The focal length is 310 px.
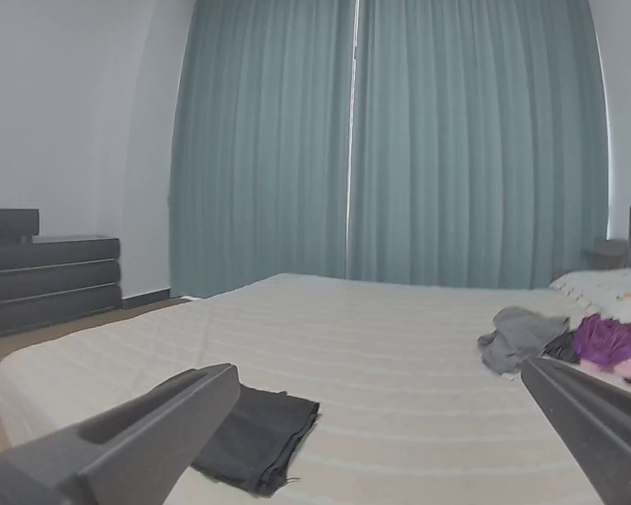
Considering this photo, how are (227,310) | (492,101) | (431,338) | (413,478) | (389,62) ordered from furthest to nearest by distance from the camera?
1. (389,62)
2. (492,101)
3. (227,310)
4. (431,338)
5. (413,478)

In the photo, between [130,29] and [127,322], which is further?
[130,29]

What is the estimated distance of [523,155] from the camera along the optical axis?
1521 millimetres

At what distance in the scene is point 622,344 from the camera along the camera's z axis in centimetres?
50.8

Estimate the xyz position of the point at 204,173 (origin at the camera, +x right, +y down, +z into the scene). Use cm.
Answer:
(-90.9, -61.6, 244.7)

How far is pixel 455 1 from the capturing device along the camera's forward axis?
1523mm

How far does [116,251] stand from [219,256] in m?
0.818

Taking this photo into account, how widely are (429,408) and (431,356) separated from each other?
0.776 ft

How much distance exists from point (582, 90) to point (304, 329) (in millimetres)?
2060

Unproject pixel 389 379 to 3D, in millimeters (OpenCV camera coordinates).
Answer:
(159, 290, 675)

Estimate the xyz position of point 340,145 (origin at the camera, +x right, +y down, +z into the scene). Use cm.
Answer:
(15.3, -69.6, 195.5)

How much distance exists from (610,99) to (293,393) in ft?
7.231

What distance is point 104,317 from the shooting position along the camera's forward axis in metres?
2.037

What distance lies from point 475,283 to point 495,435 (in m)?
1.466

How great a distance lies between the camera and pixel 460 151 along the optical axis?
1669mm

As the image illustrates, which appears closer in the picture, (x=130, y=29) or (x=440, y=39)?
(x=440, y=39)

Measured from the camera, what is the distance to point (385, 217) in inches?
74.90

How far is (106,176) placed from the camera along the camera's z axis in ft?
7.620

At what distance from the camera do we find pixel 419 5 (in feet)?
5.325

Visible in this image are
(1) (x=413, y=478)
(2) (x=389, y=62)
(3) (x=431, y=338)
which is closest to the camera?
(1) (x=413, y=478)

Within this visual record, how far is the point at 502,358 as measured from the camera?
2.024 feet

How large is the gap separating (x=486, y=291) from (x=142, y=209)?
2.521 meters

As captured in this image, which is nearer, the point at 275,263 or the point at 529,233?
the point at 529,233
